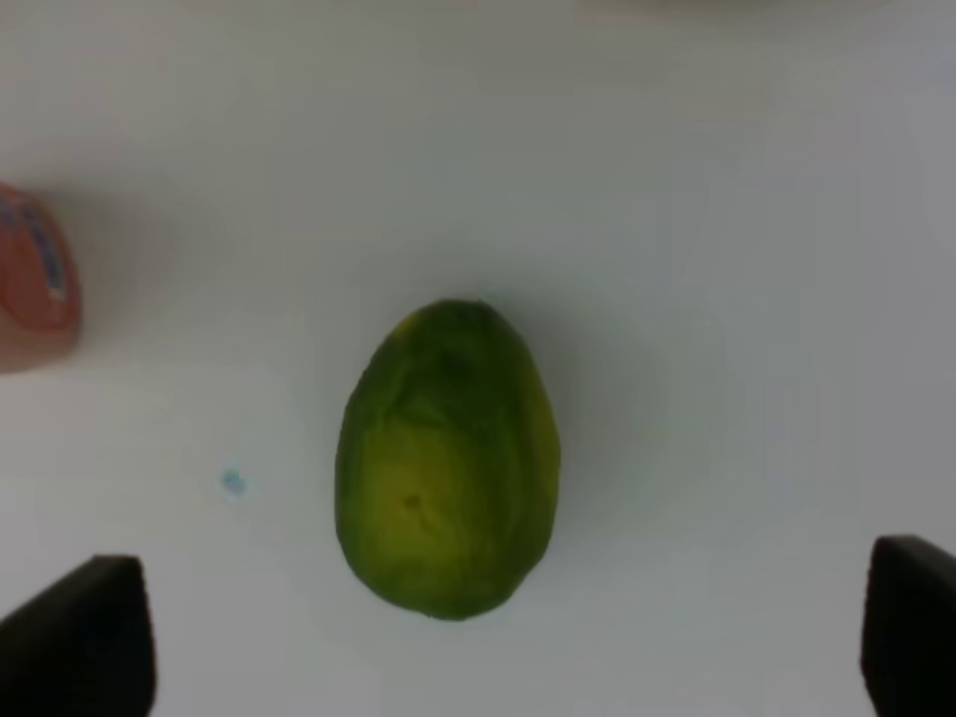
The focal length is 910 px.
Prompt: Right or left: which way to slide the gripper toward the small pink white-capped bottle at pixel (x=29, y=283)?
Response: From what I can see, left.

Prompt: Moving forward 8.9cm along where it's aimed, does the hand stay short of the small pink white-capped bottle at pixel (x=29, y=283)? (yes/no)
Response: yes

